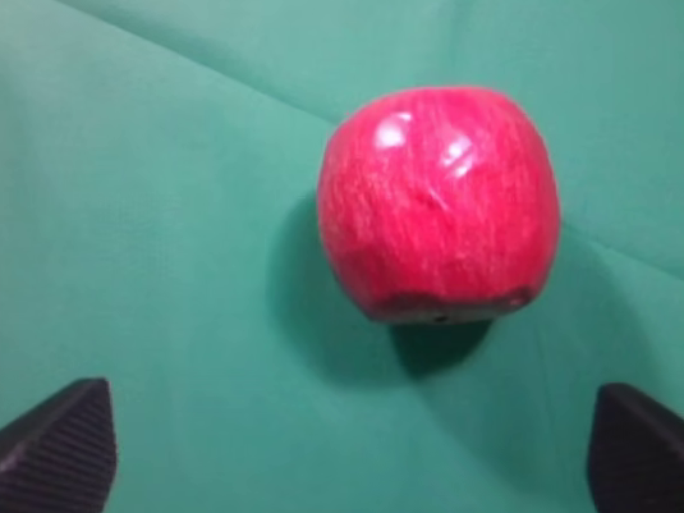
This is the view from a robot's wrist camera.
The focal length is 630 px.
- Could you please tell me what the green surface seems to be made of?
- The green surface seems to be made of fabric.
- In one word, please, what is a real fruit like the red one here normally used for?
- Eating
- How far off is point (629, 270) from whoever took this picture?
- approx. 23.4 centimeters
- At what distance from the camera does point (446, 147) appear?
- approx. 17.0 centimeters
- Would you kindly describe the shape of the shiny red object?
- It is roughly round, with a somewhat flattened base.
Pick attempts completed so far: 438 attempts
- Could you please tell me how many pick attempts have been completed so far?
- 438 attempts
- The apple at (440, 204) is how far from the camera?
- approx. 16.8 centimeters
